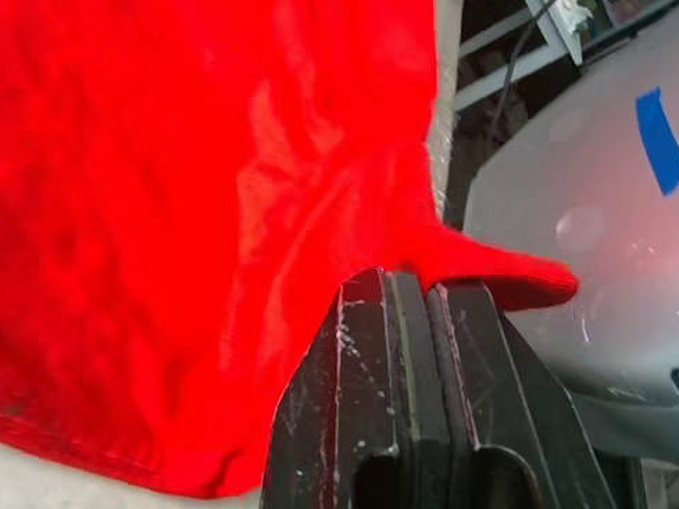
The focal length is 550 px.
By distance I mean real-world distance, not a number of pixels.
the spot at pixel (403, 390) / the spot at pixel (28, 361) distance - 0.078 meters
the spot at pixel (425, 250) / the spot at pixel (129, 261) distance - 0.067 meters
the spot at pixel (639, 337) / the spot at pixel (54, 201) distance - 0.173 meters
the spot at pixel (129, 261) observed depth - 0.121 meters
the spot at pixel (128, 430) depth from viewpoint - 0.111 meters
distance camera to the spot at pixel (28, 361) - 0.104 meters
depth to the spot at pixel (54, 201) - 0.117 meters
the spot at pixel (425, 250) distance from lens - 0.095 meters
